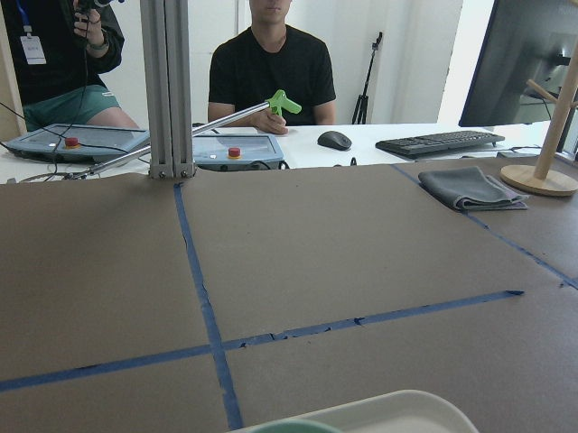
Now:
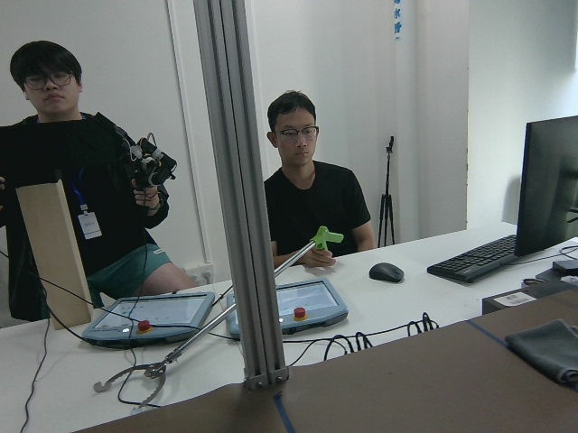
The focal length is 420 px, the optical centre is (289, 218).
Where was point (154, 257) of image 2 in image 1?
[102, 98]
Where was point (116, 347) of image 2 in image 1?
[40, 161]
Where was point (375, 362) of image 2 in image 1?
[286, 177]
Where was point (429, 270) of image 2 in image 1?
[377, 145]
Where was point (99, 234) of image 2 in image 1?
[43, 61]
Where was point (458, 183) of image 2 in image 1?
[435, 89]
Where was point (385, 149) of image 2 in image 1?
[371, 45]
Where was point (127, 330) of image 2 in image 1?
[54, 145]
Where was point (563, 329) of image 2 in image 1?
[476, 174]
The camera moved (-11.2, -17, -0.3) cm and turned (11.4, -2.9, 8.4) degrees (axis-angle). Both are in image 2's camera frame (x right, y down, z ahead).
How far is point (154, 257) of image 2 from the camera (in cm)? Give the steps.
Match in image 1: (102, 98)
Lens distortion: small
Corrected for the turn = (102, 98) rotated by (-11.4, 2.9, -8.4) degrees = (123, 211)
Shift in y = 211 - 257 = -46 px
Pixels from centre = 211 - 218 = -7 px
Depth = (focal length * move down - pixels from centre * move ahead) / shift = (420 * (-17) - (-7) * (-0.3)) / (-46) = (-7140 - 2.1) / (-46) = -7142.1 / (-46) = 155.3 cm
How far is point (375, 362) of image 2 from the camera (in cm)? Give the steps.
Match in image 1: (286, 177)
Lens distortion: small
Corrected for the turn = (286, 177) rotated by (-11.4, 2.9, -8.4) degrees = (307, 260)
Shift in y = 260 - 362 = -102 px
Pixels from centre = 260 - 218 = 42 px
Depth = (focal length * move down - pixels from centre * move ahead) / shift = (420 * (-17) - 42 * (-0.3)) / (-102) = (-7140 - (-12.6)) / (-102) = -7127.4 / (-102) = 69.9 cm
